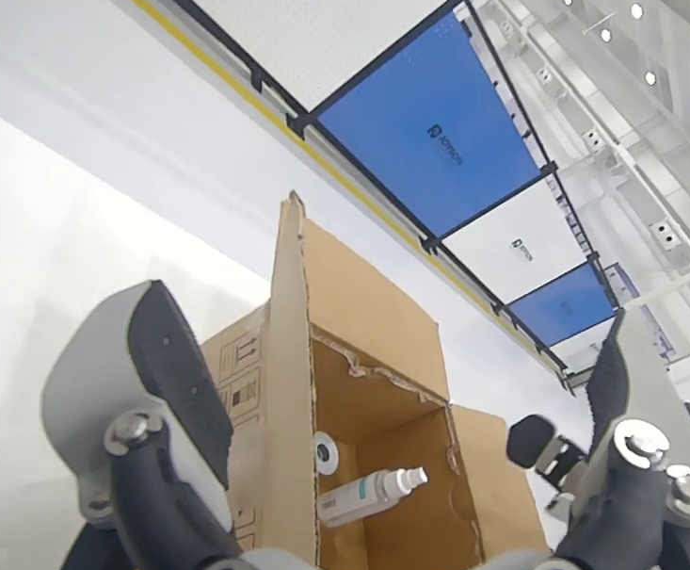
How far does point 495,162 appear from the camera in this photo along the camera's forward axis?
2.767 m

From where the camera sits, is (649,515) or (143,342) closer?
(649,515)

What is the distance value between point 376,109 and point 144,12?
114.4 cm

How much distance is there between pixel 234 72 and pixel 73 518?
227.6 cm

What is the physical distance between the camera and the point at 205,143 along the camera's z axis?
178.3 centimetres

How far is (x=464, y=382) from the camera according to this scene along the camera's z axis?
105.00 inches

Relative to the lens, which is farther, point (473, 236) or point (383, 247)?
point (473, 236)

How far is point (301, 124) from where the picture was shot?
2433 mm

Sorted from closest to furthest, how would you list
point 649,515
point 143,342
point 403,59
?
point 649,515 < point 143,342 < point 403,59

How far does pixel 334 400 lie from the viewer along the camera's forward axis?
50.6 centimetres

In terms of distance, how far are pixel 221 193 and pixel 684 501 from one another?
1.756 metres

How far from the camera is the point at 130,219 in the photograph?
52.3cm

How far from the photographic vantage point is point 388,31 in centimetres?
214.3

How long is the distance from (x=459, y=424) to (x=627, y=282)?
6.127 metres

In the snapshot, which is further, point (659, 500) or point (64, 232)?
point (64, 232)

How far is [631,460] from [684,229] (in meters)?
7.077

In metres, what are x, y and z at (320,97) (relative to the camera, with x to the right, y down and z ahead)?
(-0.124, -0.976, 2.372)

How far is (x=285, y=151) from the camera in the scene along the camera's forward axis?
227.1 cm

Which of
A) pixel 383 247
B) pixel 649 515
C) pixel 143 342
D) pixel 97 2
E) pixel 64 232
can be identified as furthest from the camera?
pixel 383 247

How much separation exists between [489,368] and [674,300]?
396.8 centimetres

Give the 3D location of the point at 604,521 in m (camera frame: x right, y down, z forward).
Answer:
(0.041, 0.038, 0.066)

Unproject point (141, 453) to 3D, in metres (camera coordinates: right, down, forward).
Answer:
(-0.034, 0.028, 0.077)

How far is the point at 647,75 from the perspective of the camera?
5951 mm
